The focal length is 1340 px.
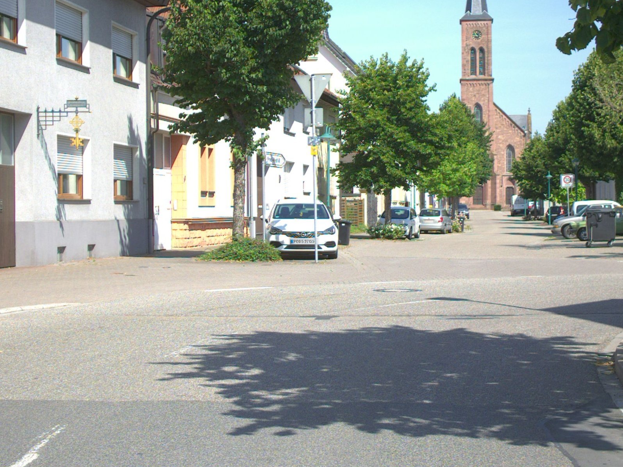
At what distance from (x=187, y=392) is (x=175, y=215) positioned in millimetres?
28623

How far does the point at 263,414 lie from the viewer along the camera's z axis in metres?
9.63

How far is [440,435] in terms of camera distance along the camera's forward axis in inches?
346

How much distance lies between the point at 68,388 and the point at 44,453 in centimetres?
287

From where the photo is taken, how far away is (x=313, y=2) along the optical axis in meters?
29.9

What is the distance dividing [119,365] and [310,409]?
3096 millimetres

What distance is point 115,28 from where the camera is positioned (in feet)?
106

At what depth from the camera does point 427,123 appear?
6156 cm

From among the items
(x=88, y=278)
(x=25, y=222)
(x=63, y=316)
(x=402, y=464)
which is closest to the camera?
(x=402, y=464)

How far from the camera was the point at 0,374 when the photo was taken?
38.3ft

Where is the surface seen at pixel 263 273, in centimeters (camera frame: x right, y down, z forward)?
(-92, 76, 2591)

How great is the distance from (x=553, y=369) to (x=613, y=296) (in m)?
8.51

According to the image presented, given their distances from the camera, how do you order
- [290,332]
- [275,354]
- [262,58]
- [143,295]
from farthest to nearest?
[262,58], [143,295], [290,332], [275,354]

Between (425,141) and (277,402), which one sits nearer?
(277,402)

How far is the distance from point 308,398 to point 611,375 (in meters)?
2.88

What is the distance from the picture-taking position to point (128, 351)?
1334 cm

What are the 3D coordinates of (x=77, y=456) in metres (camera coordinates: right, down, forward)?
(-1.39, 1.32, 7.95)

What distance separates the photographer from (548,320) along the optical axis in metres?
16.3

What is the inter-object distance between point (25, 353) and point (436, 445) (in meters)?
6.01

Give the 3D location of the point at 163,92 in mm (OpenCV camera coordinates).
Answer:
(-4012, -3800, 36299)

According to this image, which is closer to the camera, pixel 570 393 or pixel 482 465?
pixel 482 465

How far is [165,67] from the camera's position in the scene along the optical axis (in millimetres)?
37456

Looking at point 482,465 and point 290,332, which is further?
point 290,332
